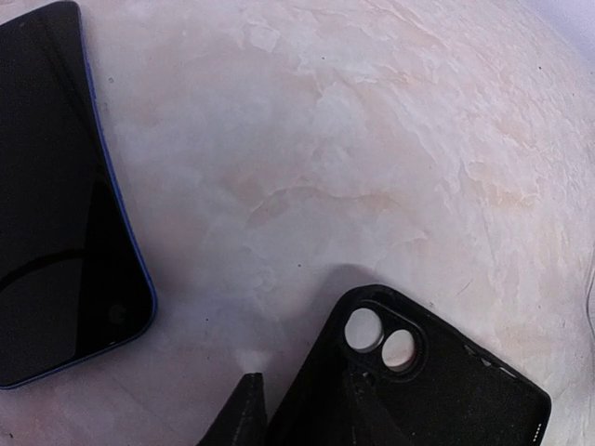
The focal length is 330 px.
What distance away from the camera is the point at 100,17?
4.43 inches

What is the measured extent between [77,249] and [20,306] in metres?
0.027

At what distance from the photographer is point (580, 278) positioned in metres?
0.178

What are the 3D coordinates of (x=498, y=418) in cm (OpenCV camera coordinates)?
(9.6, 9.3, 11.7)

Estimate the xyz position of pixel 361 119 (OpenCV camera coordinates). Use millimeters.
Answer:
(28, -46, 140)

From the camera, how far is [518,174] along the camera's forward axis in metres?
0.174

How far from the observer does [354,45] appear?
15.4cm

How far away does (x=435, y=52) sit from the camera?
0.584 ft

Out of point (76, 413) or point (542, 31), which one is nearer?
point (76, 413)

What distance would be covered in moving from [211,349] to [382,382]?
0.062m

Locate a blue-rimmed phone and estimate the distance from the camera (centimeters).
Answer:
(56, 186), 8.4 centimeters

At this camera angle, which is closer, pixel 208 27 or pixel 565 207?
pixel 208 27

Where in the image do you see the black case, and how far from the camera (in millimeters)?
[465,391], 116 millimeters

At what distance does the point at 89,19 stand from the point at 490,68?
0.853ft

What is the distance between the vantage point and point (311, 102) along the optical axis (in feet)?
0.438

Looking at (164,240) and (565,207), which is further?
(565,207)

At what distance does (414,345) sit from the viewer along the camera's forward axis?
11.6cm

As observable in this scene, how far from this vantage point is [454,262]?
0.136 m

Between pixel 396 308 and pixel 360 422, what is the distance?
2.29 inches
